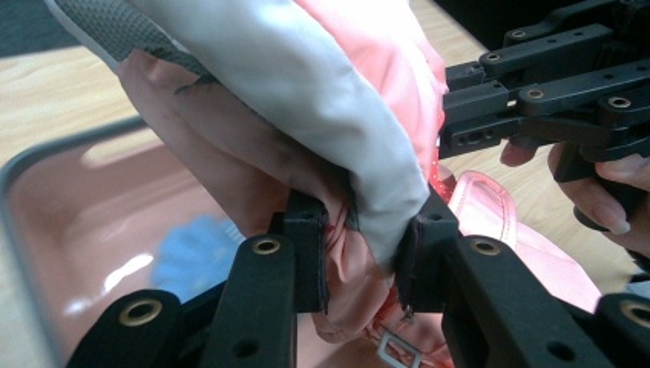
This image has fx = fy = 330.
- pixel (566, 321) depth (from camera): 2.1 inches
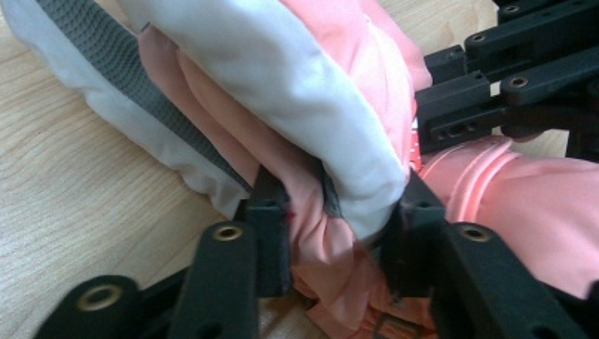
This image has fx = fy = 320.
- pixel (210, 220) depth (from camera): 4.5 inches
